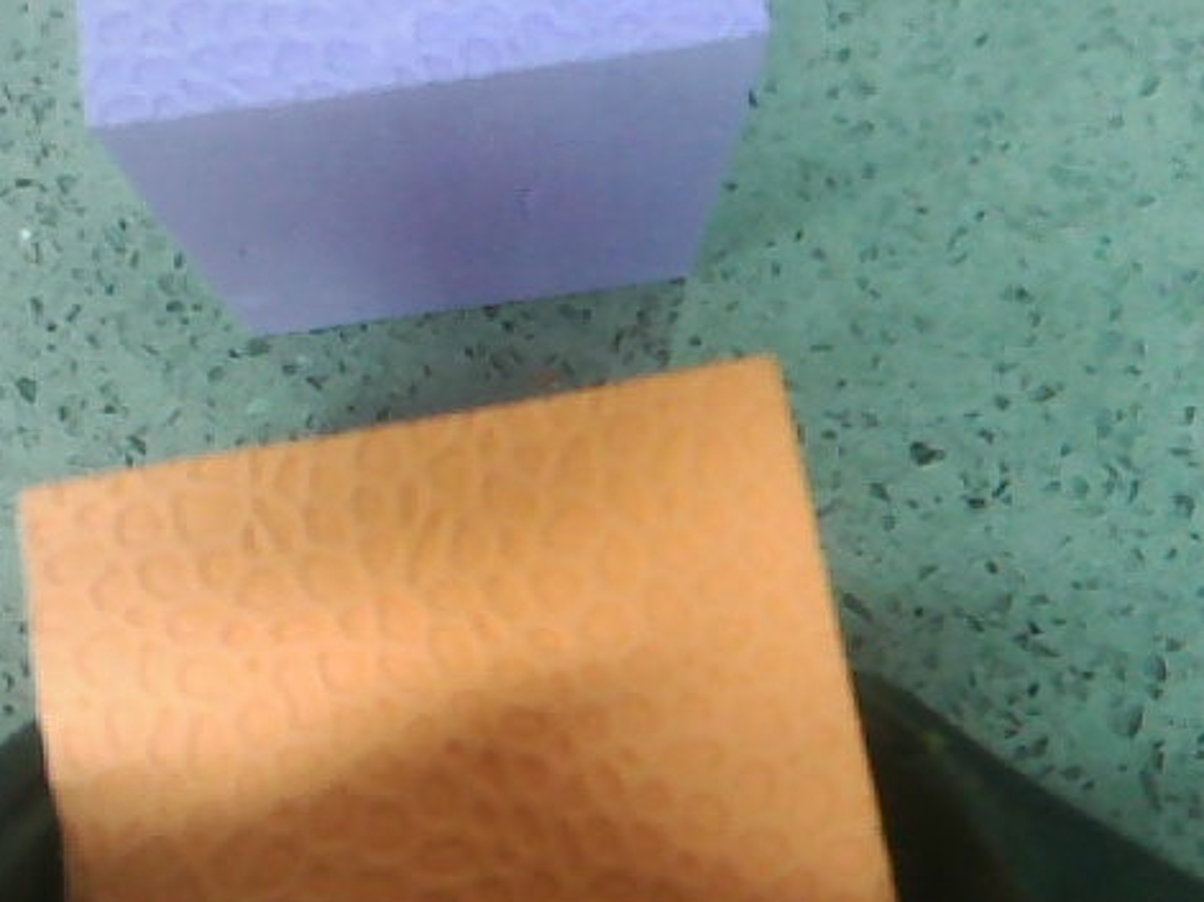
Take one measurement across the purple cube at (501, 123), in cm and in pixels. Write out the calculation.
Physical size ≈ 6.1 cm
Opposite edges: (90, 123), (742, 123)
Size in the image = 742 − 90 = 652 px
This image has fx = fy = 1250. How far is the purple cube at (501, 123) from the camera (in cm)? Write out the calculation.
Distance = focal length × physical size ÷ size in the image = 1250 × 6.1 ÷ 652 = 11.7 cm
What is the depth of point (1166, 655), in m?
0.157
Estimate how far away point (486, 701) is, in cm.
9.1
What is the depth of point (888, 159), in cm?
16.9
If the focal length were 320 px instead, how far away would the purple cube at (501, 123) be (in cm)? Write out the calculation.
Distance = focal length × physical size ÷ size in the image = 320 × 6.1 ÷ 652 = 3.0 cm
